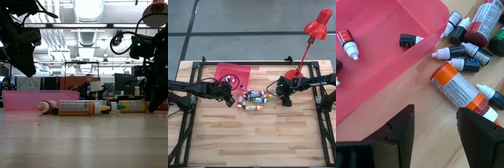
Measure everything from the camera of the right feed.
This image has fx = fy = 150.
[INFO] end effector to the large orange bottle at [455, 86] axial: 7.9 cm
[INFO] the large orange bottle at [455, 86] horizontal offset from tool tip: 2.8 cm to the right
